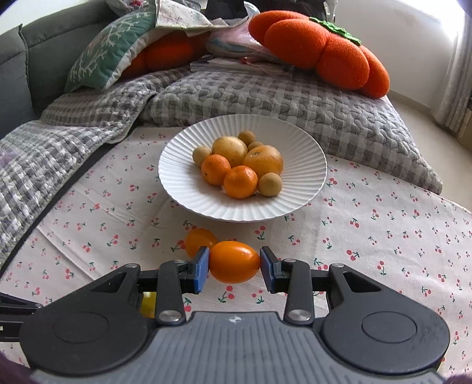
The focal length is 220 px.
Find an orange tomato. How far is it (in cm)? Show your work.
Location: (199, 240)
Edge pixels: (184, 247), (212, 232)
Size in the image = sqrt((212 - 184)^2 + (247 - 232)^2) = 32 px
Actual size ≈ 3.2 cm
Depth = focal length * actual size / size in the image = 220 * 3.2 / 32 = 22.0 cm
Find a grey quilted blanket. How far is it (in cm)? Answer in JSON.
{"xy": [265, 100], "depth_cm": 34.5}
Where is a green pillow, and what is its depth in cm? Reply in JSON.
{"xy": [112, 53], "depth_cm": 37.1}
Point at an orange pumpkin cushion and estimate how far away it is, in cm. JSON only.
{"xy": [327, 51], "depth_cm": 32.1}
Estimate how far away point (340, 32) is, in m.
0.339
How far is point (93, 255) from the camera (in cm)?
22.1
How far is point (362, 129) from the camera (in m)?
0.302
